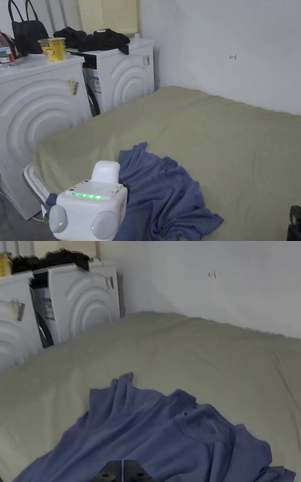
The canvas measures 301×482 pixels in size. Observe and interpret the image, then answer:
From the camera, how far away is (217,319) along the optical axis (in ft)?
3.931

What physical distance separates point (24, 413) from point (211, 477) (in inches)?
16.87

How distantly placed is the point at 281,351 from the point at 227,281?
0.544m

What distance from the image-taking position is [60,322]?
2.935ft

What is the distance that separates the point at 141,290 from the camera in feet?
4.453

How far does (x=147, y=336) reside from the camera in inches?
33.42

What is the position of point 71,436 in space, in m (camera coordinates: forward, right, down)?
(0.354, -0.154, 0.148)

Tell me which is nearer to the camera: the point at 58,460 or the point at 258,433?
the point at 58,460

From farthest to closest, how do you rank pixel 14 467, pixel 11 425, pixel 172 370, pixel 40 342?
1. pixel 40 342
2. pixel 172 370
3. pixel 11 425
4. pixel 14 467

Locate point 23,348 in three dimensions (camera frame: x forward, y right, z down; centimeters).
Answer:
(72.6, -53.1, -6.2)

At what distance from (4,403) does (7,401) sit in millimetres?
11

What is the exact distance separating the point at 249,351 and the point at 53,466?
0.747 metres

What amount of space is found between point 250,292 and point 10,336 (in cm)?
123.4

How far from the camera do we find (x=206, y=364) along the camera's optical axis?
63.5 cm

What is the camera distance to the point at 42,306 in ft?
2.773

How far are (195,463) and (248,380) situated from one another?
336 mm

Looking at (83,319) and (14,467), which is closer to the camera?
(14,467)

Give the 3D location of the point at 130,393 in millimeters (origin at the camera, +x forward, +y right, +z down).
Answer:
(482, -50, 76)

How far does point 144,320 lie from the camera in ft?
3.450

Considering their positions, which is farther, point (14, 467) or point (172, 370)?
point (172, 370)

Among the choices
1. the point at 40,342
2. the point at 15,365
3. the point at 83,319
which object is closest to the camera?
the point at 15,365

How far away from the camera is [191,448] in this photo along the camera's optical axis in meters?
0.345

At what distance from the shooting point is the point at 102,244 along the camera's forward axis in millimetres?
1321
